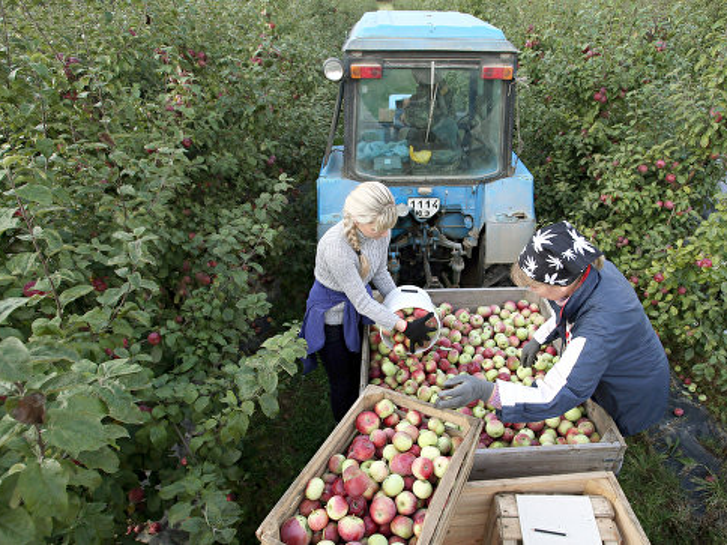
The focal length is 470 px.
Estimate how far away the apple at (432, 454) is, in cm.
203.3
